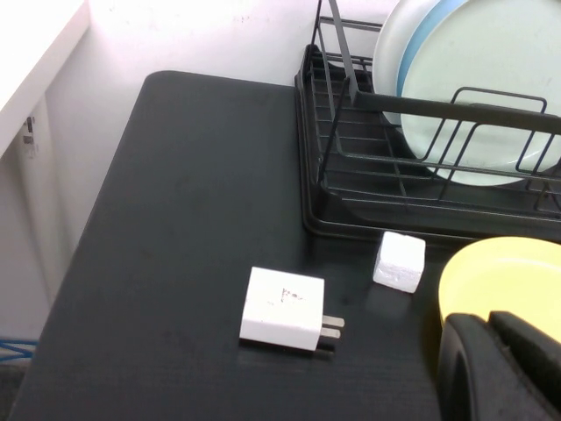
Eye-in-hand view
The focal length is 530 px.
The side of the image the plate @ 505,274 must move toward to reach the rack @ 365,184 is the left.
For the white charger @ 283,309 to get to the plate @ 505,274, it must be dragged across the image to the right.
The way the plate @ 505,274 must go, vertically in the frame, to land at the rack @ 365,184 is up.
For the white charger versus the rack @ 365,184 in the camera frame, the vertical direction is down.
